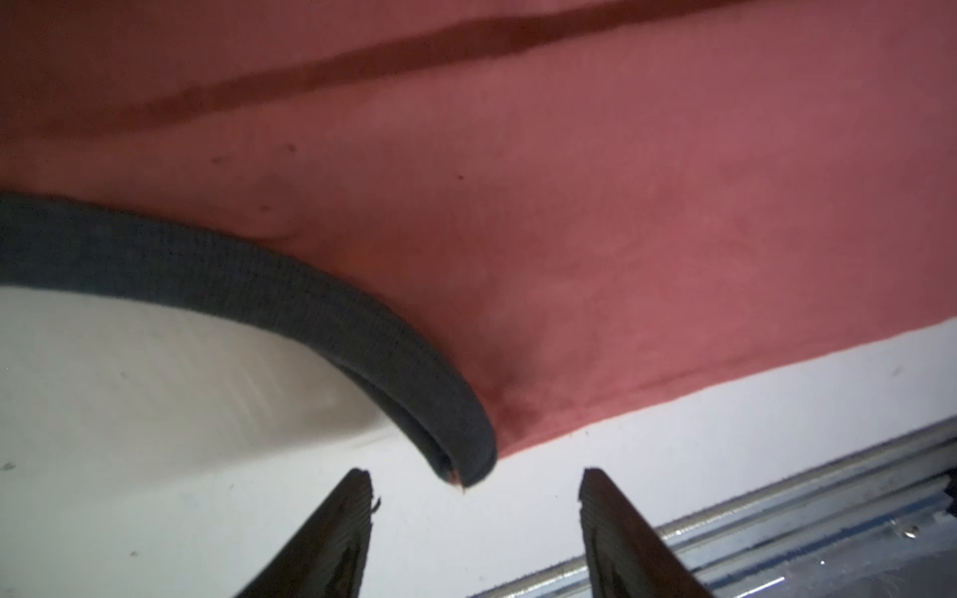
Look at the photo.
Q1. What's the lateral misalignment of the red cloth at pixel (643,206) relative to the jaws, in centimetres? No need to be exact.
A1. 5 cm to the right, approximately.

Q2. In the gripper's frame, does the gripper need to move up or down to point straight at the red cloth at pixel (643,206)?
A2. It's up.

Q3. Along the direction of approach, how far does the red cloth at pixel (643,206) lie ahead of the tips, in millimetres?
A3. That'd be 32 mm.

